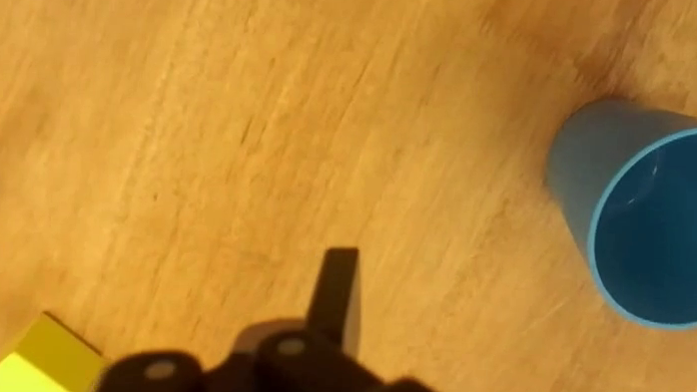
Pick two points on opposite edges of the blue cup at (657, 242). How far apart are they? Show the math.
Real size ≈ 7.5 cm
Opposite edges: (636, 320), (691, 118)
Size in pixels = √((691 - 636)² + (320 - 118)²) = 209 px
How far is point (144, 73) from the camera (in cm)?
29.4
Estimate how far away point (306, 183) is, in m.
0.320
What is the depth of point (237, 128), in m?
0.307
